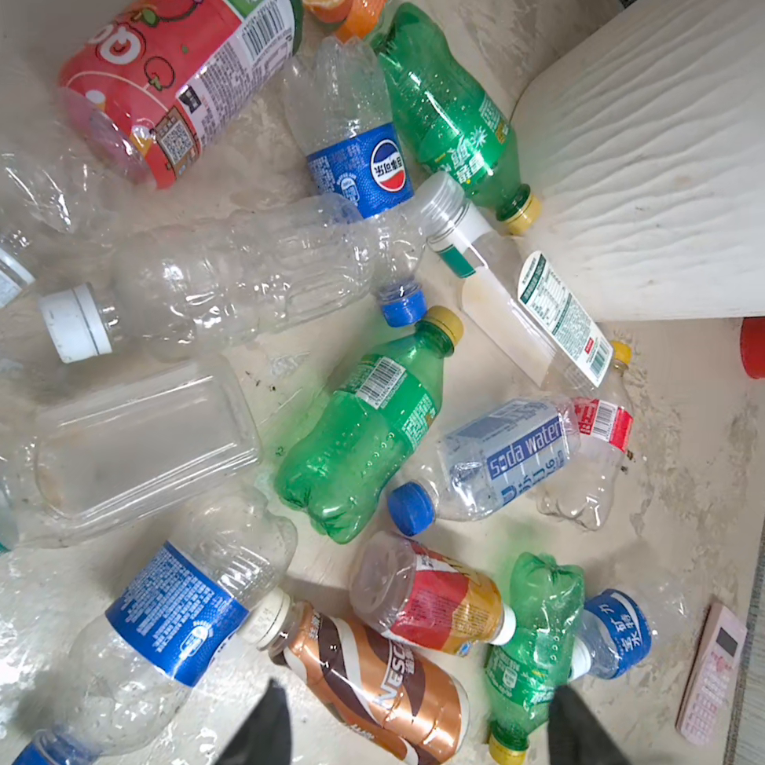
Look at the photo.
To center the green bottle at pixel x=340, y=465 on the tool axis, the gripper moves 4.2 cm left and 7.7 cm down.
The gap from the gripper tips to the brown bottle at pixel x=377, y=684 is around 25.0 cm.
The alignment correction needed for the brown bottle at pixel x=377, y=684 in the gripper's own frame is 2.2 cm left and 19.5 cm down.
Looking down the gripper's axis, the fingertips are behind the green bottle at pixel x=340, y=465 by 19.9 cm.
